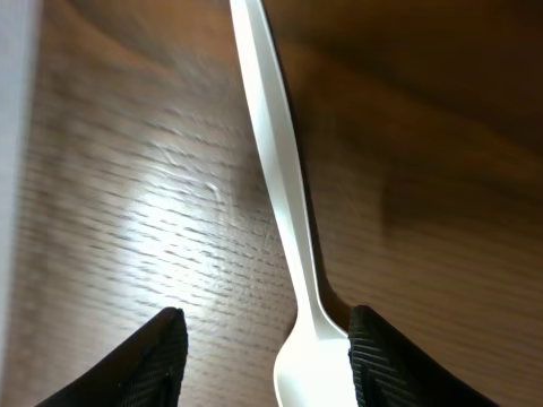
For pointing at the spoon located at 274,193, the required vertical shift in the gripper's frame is up.
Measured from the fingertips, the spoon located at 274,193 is 4.4 cm away.
